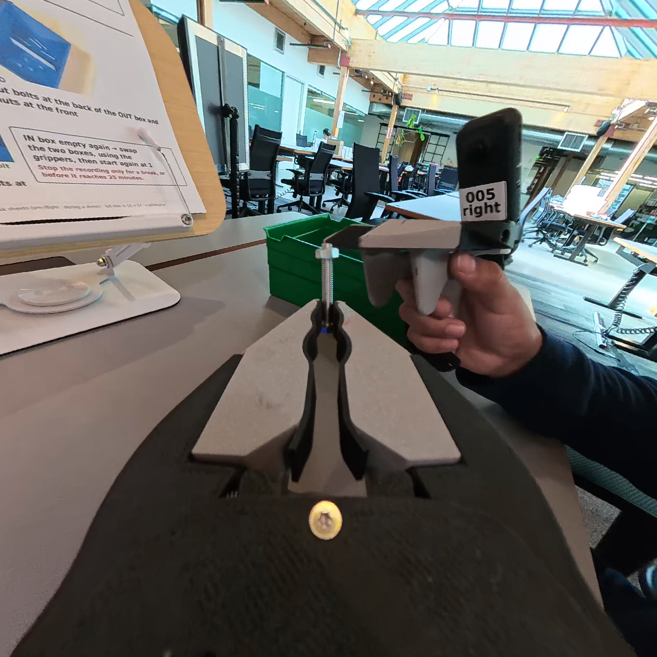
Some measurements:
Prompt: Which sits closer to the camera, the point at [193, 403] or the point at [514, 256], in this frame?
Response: point at [193, 403]

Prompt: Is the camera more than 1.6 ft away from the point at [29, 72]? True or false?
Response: false

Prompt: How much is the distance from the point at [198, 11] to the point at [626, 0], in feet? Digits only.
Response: 20

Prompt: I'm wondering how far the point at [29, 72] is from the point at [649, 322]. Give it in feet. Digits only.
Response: 15

